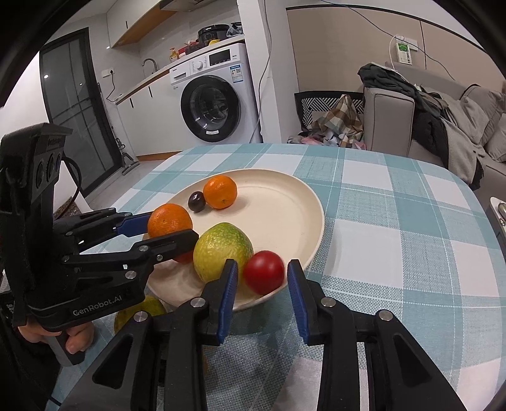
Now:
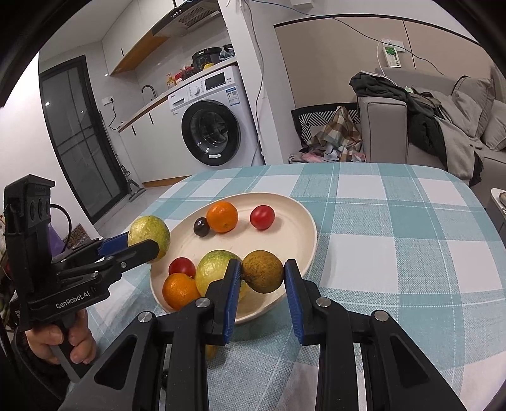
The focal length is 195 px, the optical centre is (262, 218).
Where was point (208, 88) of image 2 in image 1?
[212, 63]
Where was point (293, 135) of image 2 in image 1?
[294, 118]
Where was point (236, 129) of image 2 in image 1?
[236, 106]
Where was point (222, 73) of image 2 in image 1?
[228, 50]
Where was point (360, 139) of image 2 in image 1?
[361, 129]
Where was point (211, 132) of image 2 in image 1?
[210, 109]
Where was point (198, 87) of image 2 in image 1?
[201, 62]
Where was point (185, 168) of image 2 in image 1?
[182, 142]
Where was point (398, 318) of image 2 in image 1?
[402, 314]
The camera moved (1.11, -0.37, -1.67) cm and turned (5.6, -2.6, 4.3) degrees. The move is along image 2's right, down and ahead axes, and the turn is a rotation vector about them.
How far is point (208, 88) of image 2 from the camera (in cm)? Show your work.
Match in image 1: (212, 63)
Lens distortion: too large to triangulate
Depth ≈ 97.6 cm
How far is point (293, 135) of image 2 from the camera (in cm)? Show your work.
Match in image 1: (294, 118)
Lens distortion: too large to triangulate
Depth ≈ 137.6 cm
